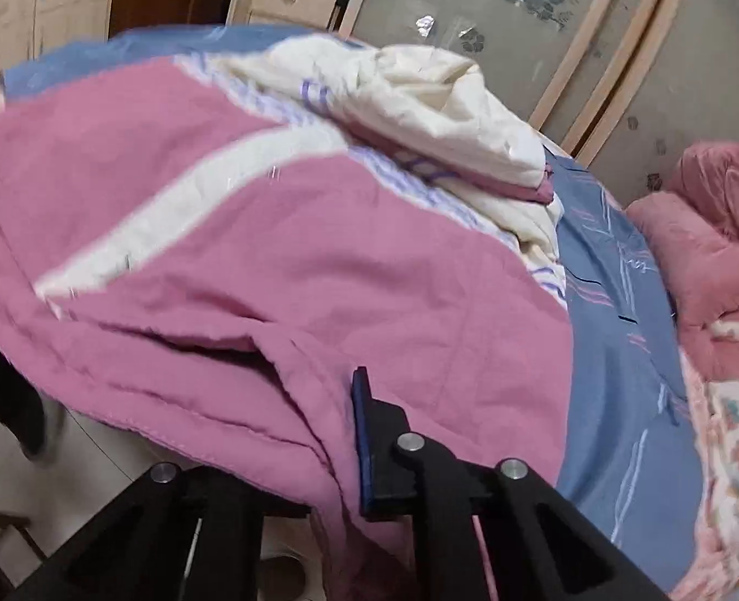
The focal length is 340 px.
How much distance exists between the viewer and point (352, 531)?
2.89 inches

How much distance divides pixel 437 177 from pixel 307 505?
304 millimetres

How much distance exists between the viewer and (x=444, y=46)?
2.996 ft

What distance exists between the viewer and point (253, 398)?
0.312 ft

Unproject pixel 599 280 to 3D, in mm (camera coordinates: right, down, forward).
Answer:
(327, -26, 395)

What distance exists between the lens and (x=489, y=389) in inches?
7.38

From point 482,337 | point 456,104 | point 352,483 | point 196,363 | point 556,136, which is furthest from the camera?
point 556,136

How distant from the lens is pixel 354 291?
187 mm

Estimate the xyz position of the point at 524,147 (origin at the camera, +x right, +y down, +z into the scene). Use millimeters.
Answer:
(175, -167, 318)

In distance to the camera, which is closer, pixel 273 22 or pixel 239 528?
pixel 239 528

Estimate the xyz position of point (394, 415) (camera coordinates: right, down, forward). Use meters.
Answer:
(0.008, 0.034, 0.095)

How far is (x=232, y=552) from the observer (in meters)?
0.04

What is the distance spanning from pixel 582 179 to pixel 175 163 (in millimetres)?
973

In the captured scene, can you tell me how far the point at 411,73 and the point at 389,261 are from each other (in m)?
0.29

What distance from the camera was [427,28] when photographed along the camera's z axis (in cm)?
88.7

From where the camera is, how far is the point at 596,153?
917 mm

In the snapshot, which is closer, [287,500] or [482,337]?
[287,500]

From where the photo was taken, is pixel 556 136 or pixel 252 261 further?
pixel 556 136

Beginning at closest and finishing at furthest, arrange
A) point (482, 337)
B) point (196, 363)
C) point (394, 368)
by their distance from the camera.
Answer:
point (196, 363)
point (394, 368)
point (482, 337)

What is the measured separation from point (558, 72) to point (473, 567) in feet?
4.16

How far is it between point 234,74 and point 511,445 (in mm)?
491

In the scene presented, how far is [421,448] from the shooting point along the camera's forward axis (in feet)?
0.26

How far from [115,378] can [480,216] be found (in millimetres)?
316
